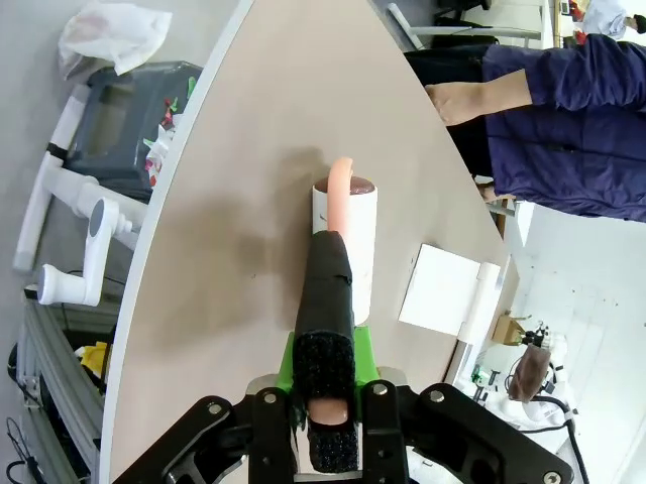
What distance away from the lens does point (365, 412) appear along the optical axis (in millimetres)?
96

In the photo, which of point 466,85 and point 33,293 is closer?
point 466,85

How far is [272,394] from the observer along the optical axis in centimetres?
10.5

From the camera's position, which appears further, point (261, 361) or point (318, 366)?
point (261, 361)

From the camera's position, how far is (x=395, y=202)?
1.177 feet

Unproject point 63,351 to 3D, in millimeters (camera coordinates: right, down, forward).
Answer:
(-473, 160, 511)

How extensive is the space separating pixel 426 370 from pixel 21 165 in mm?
1017

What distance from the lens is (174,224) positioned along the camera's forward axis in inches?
6.83

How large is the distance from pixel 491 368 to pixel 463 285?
3217 millimetres

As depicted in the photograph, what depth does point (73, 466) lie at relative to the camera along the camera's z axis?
531 millimetres

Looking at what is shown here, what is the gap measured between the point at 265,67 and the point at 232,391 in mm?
215

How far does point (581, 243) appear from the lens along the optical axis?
3392 millimetres

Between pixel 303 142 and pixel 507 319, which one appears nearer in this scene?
pixel 303 142

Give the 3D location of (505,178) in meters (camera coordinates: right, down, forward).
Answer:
(0.365, -0.171, 0.689)

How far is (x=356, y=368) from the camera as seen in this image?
118 mm

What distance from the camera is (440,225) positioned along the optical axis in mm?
489

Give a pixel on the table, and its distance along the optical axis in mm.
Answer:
(252,152), 201 mm

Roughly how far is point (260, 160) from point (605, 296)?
4.205m
